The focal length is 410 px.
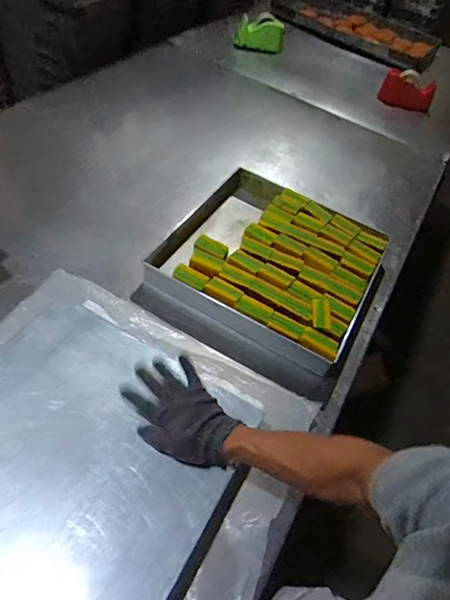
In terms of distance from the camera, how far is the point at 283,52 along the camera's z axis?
5.635 ft

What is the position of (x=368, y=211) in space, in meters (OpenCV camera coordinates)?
(0.423, -0.261, 1.221)

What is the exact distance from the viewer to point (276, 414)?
769 millimetres

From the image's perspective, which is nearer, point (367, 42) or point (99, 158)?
point (99, 158)

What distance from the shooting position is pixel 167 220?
114.8 centimetres

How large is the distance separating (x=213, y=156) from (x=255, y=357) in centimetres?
76.8

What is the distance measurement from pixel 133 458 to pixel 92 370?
163 mm

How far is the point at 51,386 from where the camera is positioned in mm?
666

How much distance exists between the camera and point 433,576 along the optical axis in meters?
0.239

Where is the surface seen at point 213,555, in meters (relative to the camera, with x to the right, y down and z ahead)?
(-0.016, 0.369, 0.596)

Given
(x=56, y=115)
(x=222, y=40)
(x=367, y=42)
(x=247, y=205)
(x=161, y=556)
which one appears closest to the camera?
(x=161, y=556)

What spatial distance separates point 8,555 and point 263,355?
535 mm

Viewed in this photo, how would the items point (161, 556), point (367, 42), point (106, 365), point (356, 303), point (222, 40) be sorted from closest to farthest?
point (161, 556) → point (106, 365) → point (356, 303) → point (222, 40) → point (367, 42)

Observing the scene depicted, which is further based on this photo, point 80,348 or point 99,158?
point 99,158

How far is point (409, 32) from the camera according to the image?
190.1cm

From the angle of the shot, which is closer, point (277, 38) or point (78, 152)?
point (78, 152)

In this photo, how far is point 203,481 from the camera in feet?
2.009

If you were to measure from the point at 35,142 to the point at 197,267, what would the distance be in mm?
804

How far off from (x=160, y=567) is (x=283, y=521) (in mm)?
210

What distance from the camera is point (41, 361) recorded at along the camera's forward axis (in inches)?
26.93

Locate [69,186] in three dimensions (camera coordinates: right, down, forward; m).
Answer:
(-0.508, -0.370, 1.346)

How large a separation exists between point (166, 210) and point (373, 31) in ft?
5.379

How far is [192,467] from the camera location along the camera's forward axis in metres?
0.622
